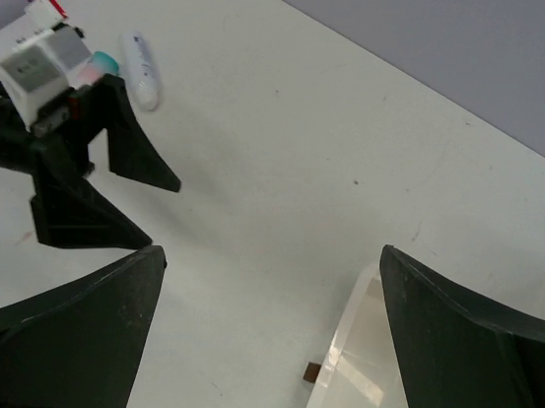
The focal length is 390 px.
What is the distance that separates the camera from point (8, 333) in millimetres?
70

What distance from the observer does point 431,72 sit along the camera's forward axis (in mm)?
603

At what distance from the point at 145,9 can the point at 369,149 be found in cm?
51.6

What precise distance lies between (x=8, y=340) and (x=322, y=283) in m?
0.450

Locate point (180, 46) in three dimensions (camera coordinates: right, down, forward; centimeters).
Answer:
(-16.4, -28.1, 70.2)

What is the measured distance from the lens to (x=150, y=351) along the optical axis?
1.562 ft

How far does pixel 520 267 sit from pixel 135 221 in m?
0.527

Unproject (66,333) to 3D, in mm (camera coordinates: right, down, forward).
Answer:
(-46, 29, 87)

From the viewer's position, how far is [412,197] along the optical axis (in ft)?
1.775

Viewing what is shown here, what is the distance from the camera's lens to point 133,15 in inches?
29.40

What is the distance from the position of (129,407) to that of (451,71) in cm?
63.4

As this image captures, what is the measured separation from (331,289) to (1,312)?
1.435 ft

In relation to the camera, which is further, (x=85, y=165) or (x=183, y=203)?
(x=183, y=203)

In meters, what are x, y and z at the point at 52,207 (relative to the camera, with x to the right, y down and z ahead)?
(-0.167, 0.003, 0.298)

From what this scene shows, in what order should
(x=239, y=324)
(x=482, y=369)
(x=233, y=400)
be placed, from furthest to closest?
(x=239, y=324) > (x=233, y=400) > (x=482, y=369)

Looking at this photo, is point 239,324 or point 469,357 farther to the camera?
point 239,324

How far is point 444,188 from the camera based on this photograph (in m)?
0.543

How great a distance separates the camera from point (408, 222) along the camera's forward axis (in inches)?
20.67

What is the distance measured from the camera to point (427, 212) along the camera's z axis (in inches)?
20.85

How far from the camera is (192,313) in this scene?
0.493 meters

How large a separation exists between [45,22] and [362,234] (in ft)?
1.344

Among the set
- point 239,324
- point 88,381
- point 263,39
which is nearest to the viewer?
point 88,381

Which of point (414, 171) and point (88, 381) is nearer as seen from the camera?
point (88, 381)
